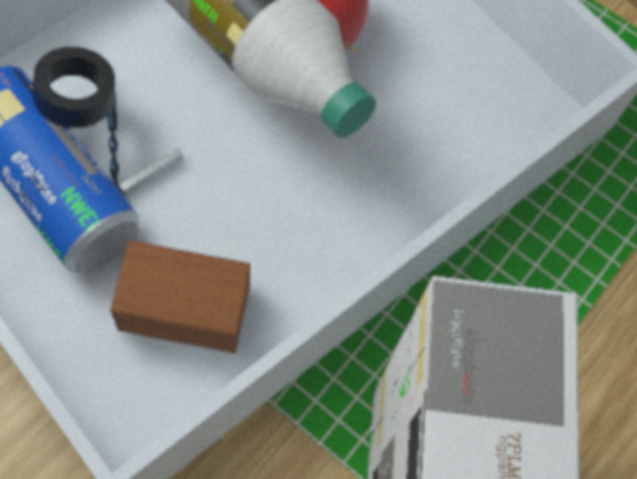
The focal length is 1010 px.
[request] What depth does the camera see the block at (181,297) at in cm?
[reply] 58cm
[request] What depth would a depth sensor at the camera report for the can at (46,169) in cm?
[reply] 59cm
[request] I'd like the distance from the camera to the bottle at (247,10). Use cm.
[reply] 56cm
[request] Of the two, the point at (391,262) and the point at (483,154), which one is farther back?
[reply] the point at (483,154)
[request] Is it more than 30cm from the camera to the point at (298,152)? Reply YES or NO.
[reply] YES
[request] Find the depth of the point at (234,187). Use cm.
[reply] 65cm
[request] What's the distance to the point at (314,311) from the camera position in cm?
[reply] 62cm
